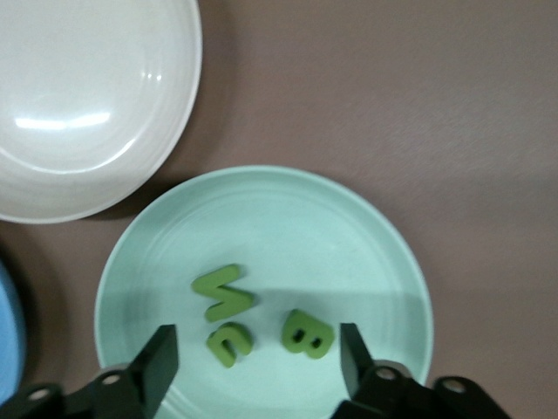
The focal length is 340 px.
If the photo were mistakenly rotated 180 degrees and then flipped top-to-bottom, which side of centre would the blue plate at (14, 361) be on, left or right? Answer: right
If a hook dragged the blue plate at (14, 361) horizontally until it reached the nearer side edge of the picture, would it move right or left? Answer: left
